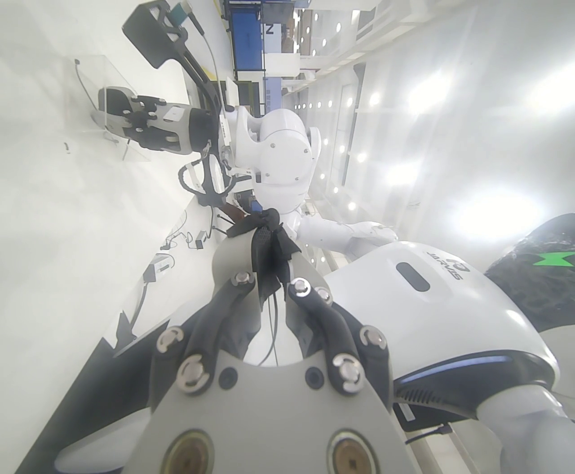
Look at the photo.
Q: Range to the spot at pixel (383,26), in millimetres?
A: Roughly 3809 mm.
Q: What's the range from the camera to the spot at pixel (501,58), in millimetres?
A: Roughly 2666 mm.
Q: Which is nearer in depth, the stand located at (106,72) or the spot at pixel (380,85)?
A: The stand located at (106,72).
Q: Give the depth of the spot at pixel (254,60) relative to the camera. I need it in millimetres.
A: Roughly 4305 mm.
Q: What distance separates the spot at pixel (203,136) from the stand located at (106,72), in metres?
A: Roughly 0.190 m.
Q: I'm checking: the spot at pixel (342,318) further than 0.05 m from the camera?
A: Yes.
